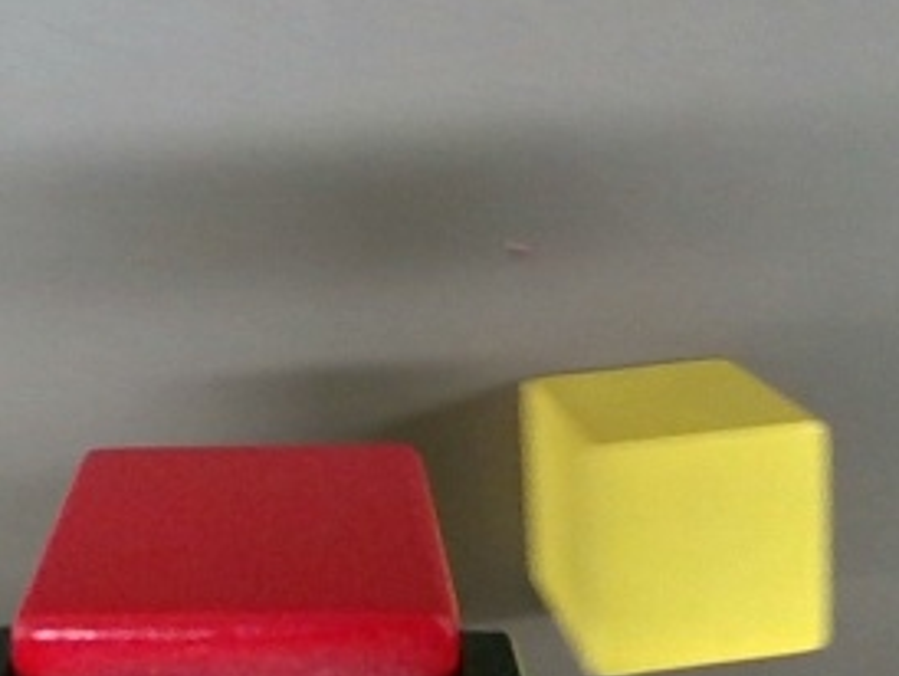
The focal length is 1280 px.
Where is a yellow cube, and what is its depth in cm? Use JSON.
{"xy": [677, 474], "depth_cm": 25.0}
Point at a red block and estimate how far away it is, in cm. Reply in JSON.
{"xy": [237, 628], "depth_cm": 14.6}
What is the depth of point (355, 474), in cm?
18.4
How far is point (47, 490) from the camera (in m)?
0.29
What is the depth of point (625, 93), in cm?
29.0
